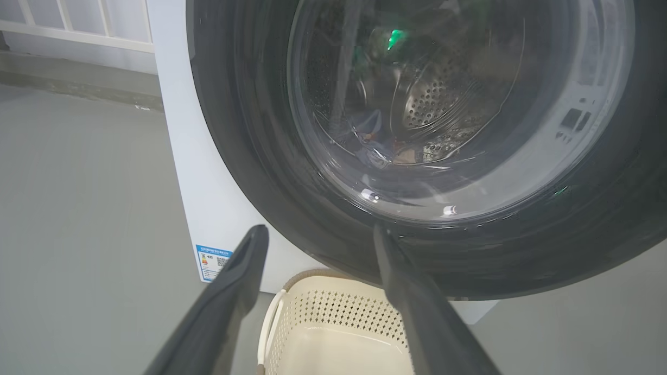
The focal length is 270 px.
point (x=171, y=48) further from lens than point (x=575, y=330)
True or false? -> false
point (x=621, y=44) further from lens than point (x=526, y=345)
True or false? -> false
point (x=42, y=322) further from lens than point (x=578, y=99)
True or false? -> true
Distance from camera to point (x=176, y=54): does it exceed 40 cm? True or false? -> false
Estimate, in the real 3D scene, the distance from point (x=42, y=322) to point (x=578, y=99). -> 81.5 cm
